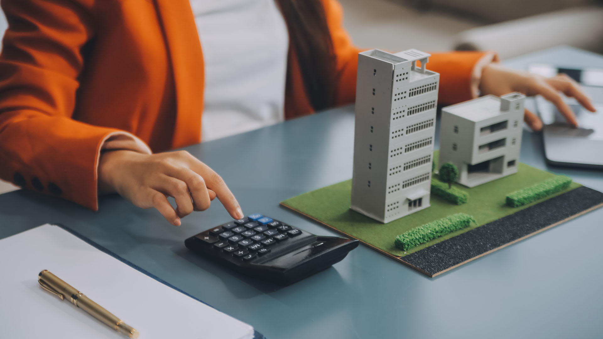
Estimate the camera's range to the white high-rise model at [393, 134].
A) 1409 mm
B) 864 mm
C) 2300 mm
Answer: B
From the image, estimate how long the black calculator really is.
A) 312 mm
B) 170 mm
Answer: B
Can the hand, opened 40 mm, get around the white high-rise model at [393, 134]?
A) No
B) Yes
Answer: A
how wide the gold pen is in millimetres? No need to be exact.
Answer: 10 mm.
